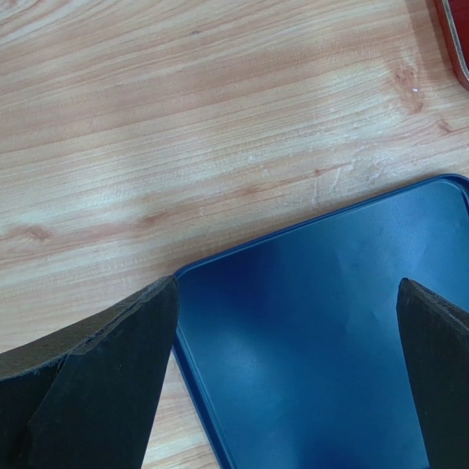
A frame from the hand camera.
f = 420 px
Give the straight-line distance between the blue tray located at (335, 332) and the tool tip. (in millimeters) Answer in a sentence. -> That's about 103 mm.
